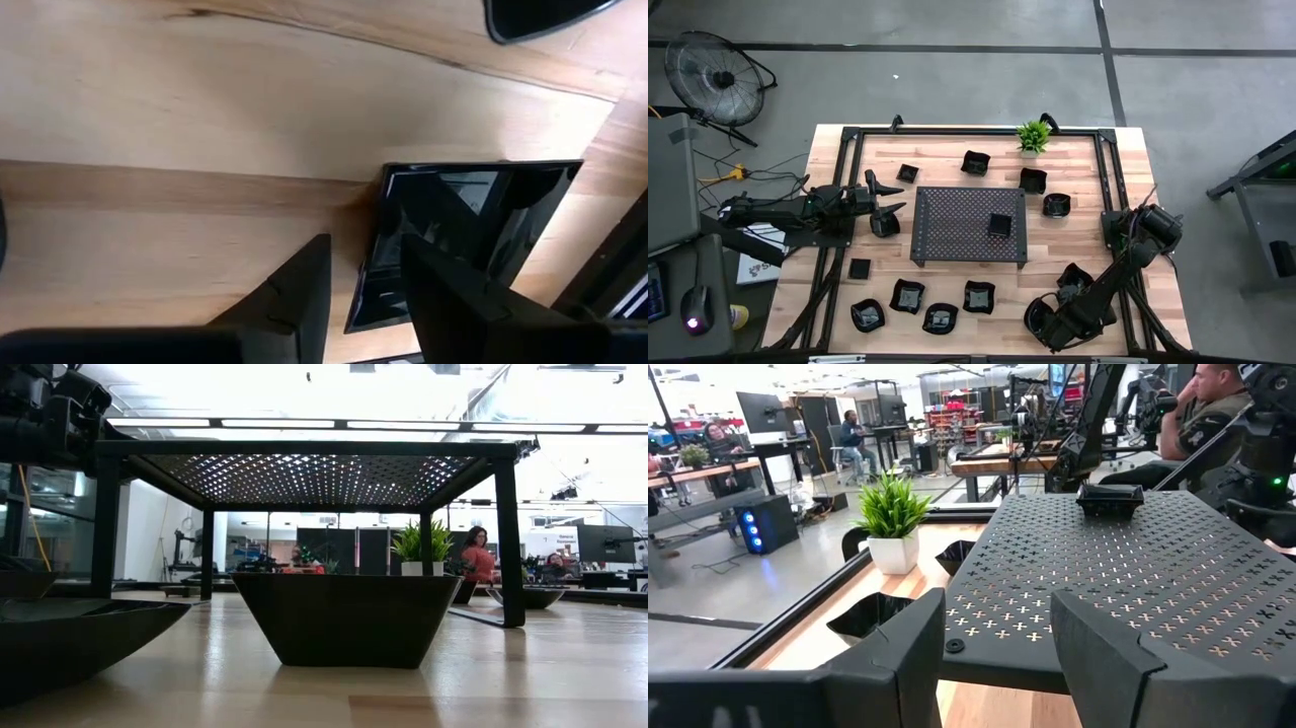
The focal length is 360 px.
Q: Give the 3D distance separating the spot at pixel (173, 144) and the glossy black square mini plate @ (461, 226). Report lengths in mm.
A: 91
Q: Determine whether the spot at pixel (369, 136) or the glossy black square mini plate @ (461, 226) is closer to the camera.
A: spot at pixel (369, 136)
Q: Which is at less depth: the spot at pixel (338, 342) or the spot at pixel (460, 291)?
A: spot at pixel (460, 291)
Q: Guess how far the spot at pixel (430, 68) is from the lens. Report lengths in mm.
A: 91
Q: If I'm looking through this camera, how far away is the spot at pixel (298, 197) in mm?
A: 102
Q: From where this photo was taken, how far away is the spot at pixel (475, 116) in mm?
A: 103
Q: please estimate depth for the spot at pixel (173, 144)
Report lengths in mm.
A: 85
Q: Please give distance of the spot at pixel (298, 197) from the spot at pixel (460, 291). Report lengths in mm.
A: 51
